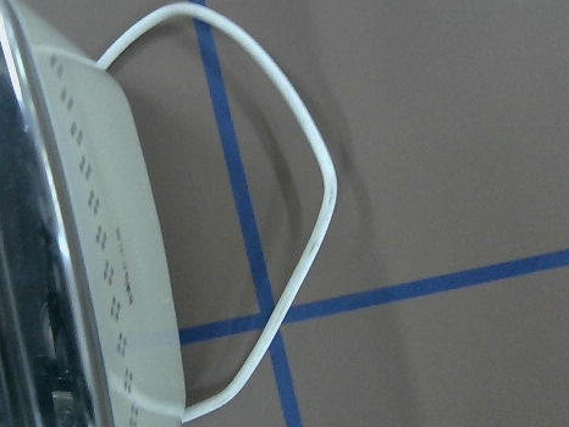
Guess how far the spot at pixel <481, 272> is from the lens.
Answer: It's 0.343 meters away.
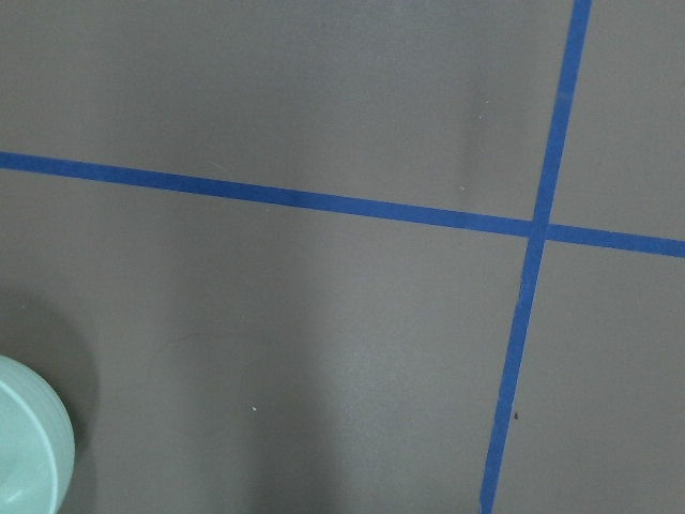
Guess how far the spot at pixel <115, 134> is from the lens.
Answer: It's 0.295 meters away.
